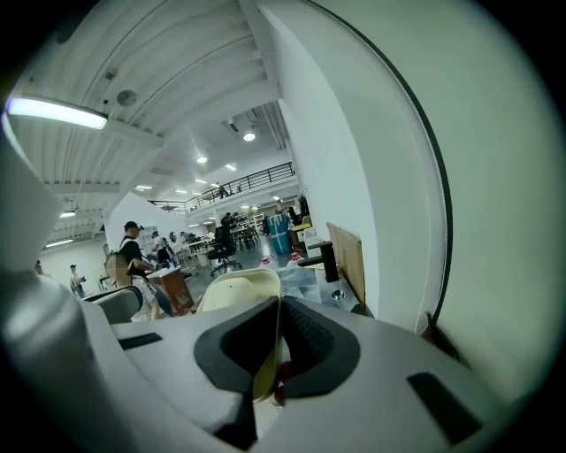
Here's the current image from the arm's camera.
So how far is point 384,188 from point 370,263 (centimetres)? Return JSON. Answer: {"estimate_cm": 20.3}
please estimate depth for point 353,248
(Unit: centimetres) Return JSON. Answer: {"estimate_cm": 42.3}
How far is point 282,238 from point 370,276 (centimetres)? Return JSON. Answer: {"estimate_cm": 265.6}
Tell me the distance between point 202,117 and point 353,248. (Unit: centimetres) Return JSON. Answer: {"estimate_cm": 231.9}
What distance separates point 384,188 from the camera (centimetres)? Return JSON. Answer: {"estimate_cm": 24.9}
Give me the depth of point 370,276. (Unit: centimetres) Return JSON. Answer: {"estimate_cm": 33.0}
